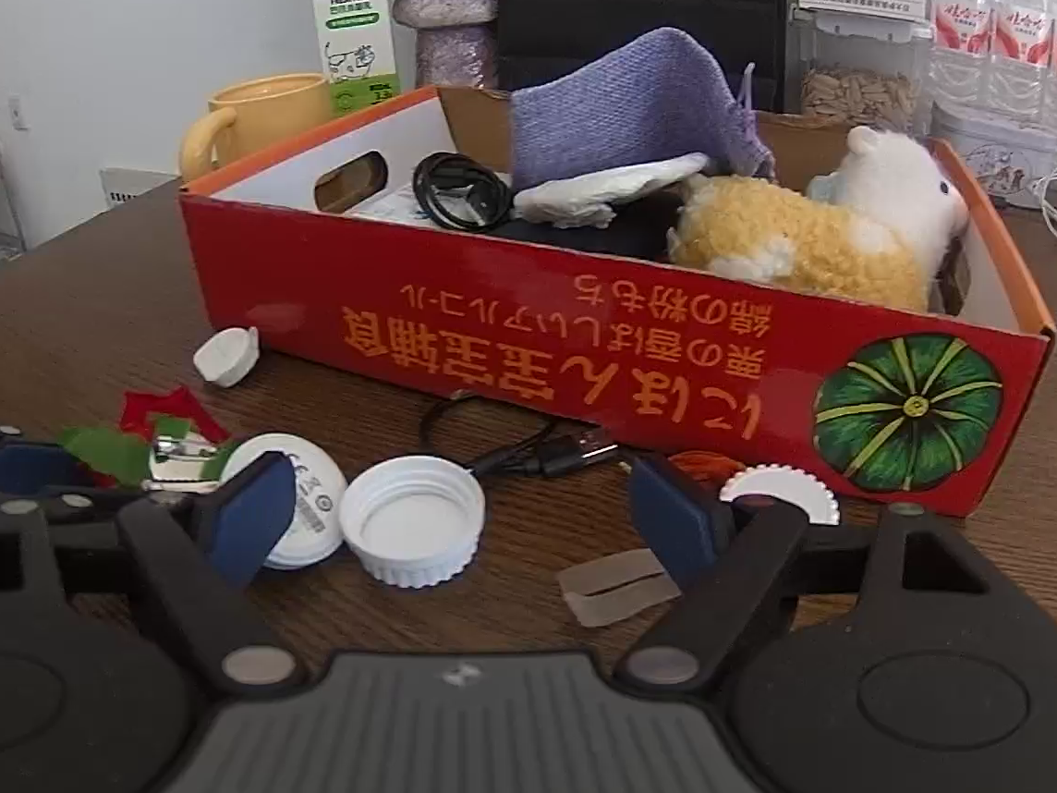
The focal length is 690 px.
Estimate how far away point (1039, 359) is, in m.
0.14
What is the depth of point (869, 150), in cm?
24.2
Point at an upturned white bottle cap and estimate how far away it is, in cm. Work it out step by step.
Pixel: (412, 521)
Edges: (340, 522), (484, 522)
Size in the image = 484 - 340 = 144 px
Actual size ≈ 4.1 cm
Depth = focal length * actual size / size in the image = 690 * 4.1 / 144 = 19.6 cm
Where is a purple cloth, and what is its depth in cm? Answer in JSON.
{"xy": [630, 120], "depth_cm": 27.6}
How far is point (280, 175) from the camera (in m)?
0.33
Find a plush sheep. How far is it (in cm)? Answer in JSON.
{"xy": [815, 225], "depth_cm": 22.1}
